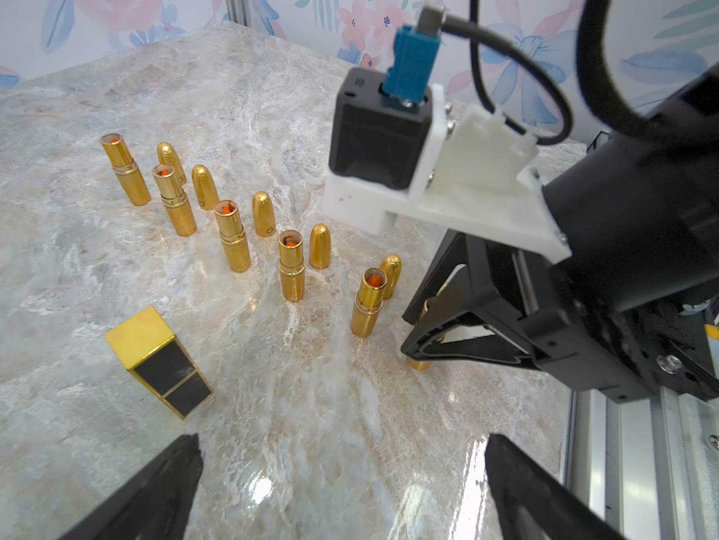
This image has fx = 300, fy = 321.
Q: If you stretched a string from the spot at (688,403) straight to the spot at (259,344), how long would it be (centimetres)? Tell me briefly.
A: About 32.0 cm.
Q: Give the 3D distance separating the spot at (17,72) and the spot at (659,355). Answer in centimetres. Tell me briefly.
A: Somewhere around 78.6 cm.
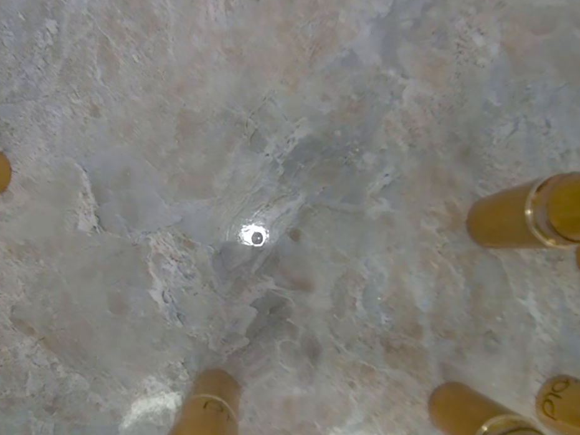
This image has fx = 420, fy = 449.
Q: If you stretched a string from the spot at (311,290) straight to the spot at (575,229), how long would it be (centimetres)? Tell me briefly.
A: About 7.8 cm.
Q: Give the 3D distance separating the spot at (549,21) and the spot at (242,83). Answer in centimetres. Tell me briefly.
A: Somewhere around 11.1 cm.
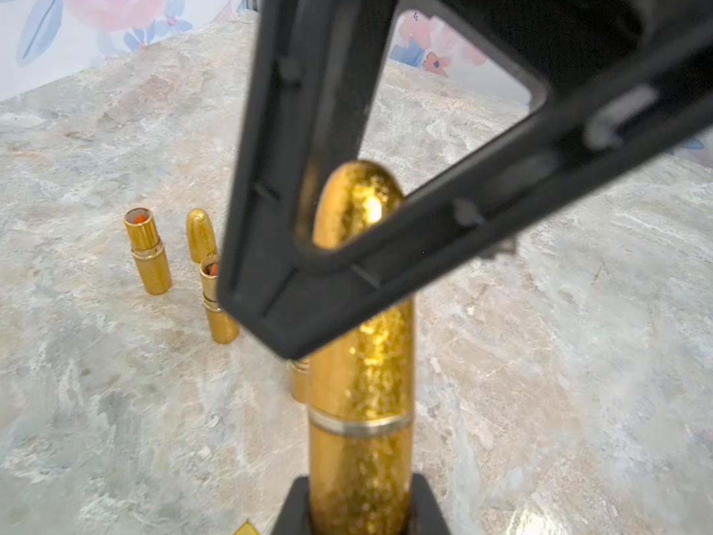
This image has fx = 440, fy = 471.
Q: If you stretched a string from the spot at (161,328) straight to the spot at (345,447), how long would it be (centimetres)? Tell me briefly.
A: About 25.5 cm.
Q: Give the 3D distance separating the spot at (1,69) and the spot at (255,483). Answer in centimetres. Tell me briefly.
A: Somewhere around 49.1 cm.
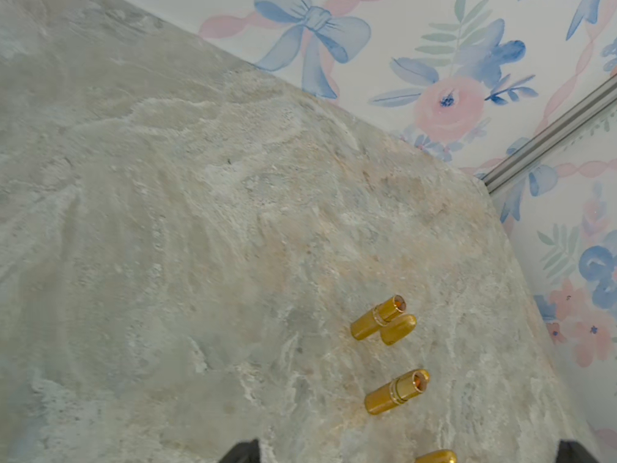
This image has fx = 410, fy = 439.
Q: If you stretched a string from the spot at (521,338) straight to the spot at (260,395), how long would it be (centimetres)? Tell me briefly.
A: About 43.7 cm.
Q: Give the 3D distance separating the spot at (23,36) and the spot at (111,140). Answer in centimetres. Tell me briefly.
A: Somewhere around 9.1 cm.
